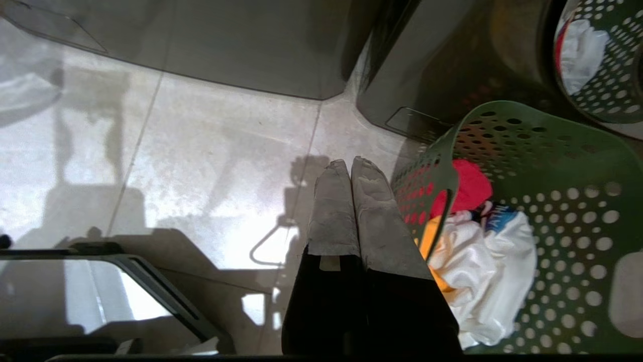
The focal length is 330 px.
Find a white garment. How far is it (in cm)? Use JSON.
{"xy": [483, 258], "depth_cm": 53.7}
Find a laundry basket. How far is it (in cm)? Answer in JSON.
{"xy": [563, 170], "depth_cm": 51.0}
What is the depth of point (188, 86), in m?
0.67
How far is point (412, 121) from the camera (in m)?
0.61
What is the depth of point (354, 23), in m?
0.43
